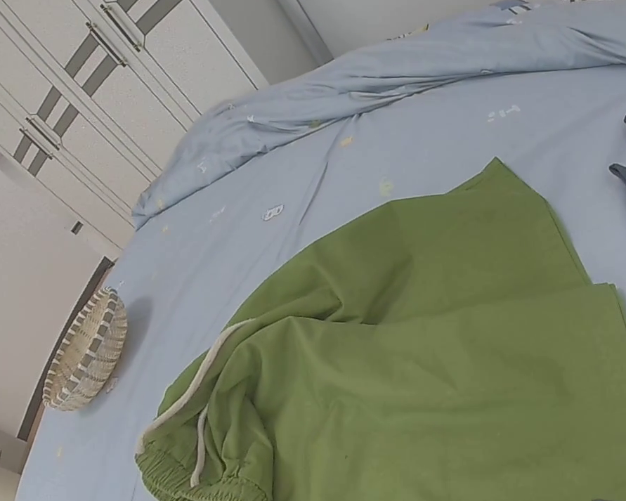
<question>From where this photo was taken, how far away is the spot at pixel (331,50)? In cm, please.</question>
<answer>about 173.1 centimeters</answer>
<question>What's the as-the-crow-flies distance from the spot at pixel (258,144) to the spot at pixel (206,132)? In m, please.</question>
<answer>about 0.434 meters</answer>
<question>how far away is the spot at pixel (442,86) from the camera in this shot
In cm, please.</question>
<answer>about 65.4 centimeters</answer>
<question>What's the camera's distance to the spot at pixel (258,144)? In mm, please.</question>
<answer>about 948 millimeters</answer>
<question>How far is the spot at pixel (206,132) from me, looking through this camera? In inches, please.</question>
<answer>about 50.7 inches</answer>
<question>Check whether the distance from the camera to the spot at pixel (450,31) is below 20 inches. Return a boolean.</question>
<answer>false</answer>
